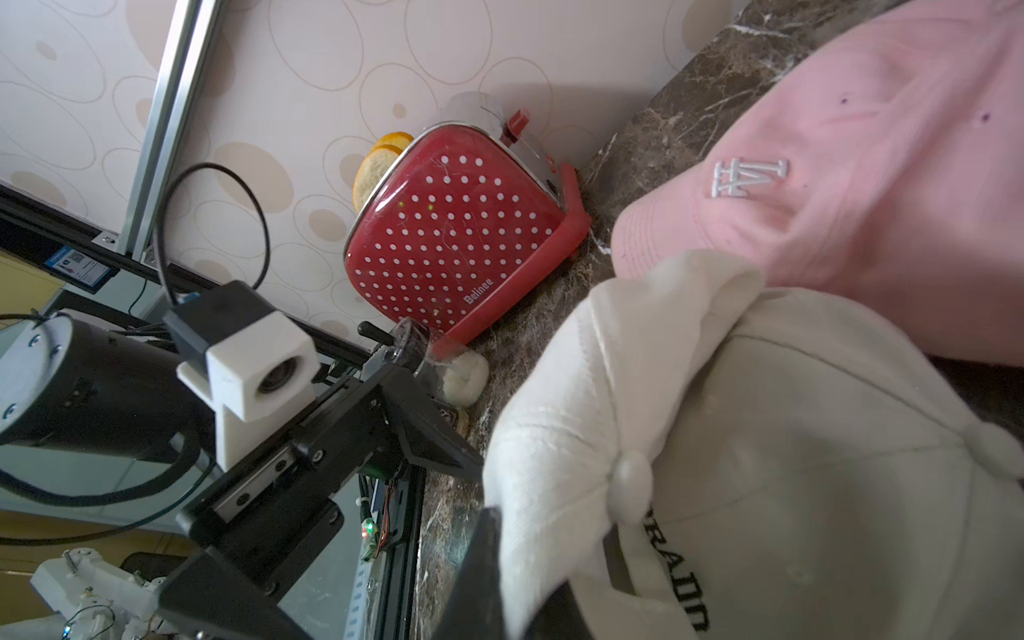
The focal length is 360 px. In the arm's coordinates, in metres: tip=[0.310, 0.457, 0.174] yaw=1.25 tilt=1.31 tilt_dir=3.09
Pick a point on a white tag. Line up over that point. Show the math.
White tag: pixel (744, 174)
Going straight down, the gripper lands at: (735, 591)
Error right in the image ≈ 0.098 m
Error up in the image ≈ 0.184 m
Image right, in the arm's axes = (cos(yaw), sin(yaw)) = (cos(1.25), sin(1.25)) = (0.315, 0.949)
Image up, in the arm's axes = (-sin(yaw), cos(yaw)) = (-0.949, 0.315)
Move = error right × image right + error up × image up = 0.098 × (0.315, 0.949) + 0.184 × (-0.949, 0.315) = (-0.144, 0.151) m
Goal = tip + move = (0.310, 0.457) + (-0.144, 0.151) = (0.166, 0.608) m
Distance to move = √((-0.144)² + 0.151²) = 0.209 m
Lined up before the move (within 0.02 m)? 0.209 ≥ 0.02, so no
